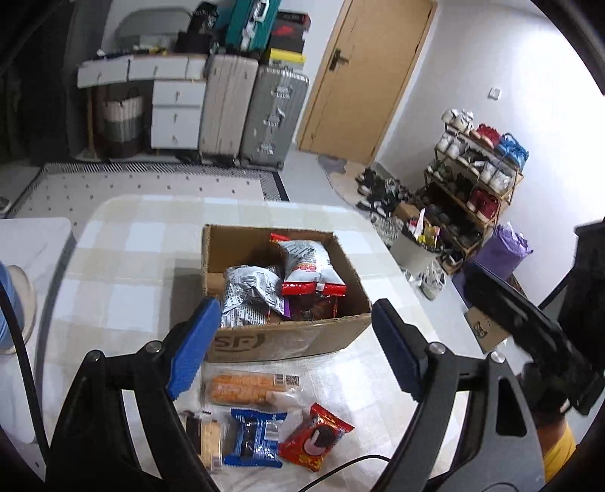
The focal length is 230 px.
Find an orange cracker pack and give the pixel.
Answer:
[249,388]

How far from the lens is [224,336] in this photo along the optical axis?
21.2cm

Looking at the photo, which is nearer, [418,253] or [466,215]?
[418,253]

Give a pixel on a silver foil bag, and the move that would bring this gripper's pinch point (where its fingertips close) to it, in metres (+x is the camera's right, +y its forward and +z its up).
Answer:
(249, 295), offset (-0.056, 0.140, -0.034)

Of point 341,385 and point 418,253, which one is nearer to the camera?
point 341,385

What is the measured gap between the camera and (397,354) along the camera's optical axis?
8.6 centimetres

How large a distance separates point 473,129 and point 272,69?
1582 millimetres

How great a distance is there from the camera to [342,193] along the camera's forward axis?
5.884 ft

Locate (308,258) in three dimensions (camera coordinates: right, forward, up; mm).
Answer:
(14, 299, -26)

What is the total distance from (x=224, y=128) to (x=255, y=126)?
21.8 cm

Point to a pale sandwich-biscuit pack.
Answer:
[208, 443]

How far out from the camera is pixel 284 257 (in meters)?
0.314

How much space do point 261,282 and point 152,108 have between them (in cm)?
155.4

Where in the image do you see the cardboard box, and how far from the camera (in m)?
(287, 341), 0.248 m

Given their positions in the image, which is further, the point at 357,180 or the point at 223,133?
the point at 357,180

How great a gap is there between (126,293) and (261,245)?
0.238 meters

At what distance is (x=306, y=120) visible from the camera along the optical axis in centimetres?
206.7

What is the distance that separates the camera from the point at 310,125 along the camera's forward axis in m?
2.119

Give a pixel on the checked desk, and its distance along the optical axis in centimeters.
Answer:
(124,273), 31.4 centimeters

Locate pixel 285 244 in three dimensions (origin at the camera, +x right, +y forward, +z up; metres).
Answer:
(-0.016, 0.324, -0.009)

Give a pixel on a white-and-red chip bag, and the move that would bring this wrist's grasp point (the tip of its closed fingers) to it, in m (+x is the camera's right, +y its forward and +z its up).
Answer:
[310, 269], offset (0.017, 0.157, -0.004)

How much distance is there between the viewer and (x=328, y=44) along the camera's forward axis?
5.076ft

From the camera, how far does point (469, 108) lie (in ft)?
4.644
